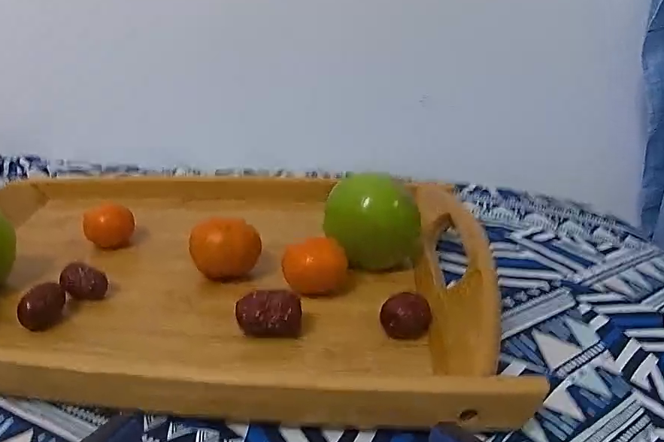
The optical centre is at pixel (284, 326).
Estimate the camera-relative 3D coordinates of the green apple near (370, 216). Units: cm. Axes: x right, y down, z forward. (4.7, -4.1, 30.7)
